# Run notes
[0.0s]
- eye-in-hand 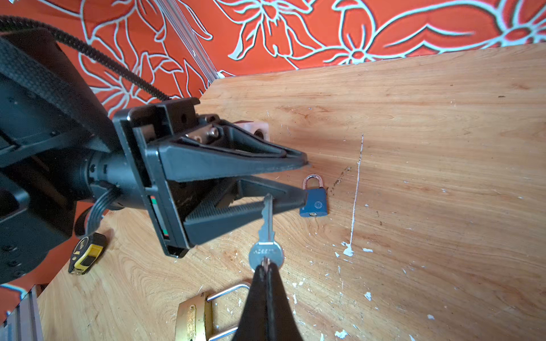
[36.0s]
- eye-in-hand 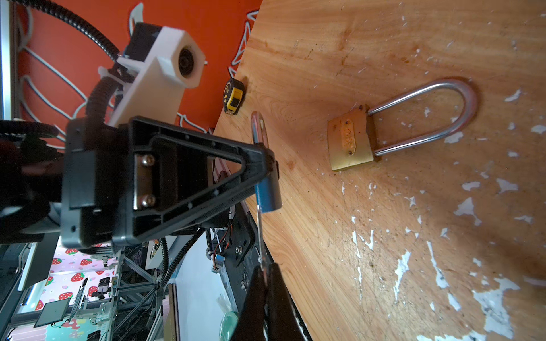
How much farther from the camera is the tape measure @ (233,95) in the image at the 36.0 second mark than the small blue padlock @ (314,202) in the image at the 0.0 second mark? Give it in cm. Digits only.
16.5
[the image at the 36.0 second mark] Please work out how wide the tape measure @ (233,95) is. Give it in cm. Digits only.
4.9
